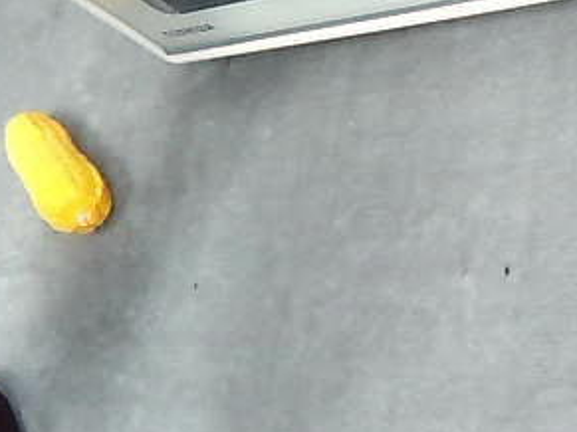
Query: What's the depth of pixel (58, 203) in this frame?
Result: 24.8 inches
Query: Quick one: depth of pixel (40, 90)?
Result: 30.0 inches
Query: How far is pixel (106, 361) from where the picture was taken?
Result: 23.7 inches
Query: Who's closer to the camera, pixel (119, 236) or pixel (393, 213)?
Result: Pixel (393, 213)
Query: depth of pixel (480, 141)
Result: 18.9 inches
